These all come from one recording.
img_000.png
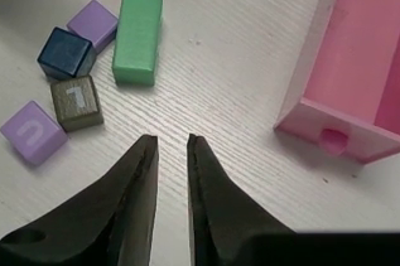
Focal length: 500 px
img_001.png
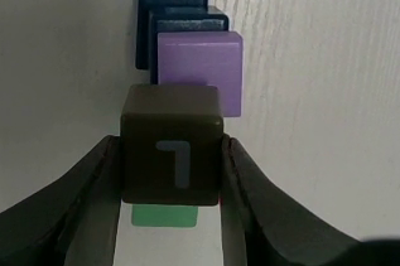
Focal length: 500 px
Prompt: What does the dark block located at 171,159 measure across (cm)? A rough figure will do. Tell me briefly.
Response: Probably around 3 centimeters.

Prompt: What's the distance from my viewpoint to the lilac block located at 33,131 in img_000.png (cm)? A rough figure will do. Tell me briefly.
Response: Looks like 33 centimeters.

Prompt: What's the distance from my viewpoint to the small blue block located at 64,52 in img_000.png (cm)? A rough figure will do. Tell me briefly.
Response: I'd say 35 centimeters.

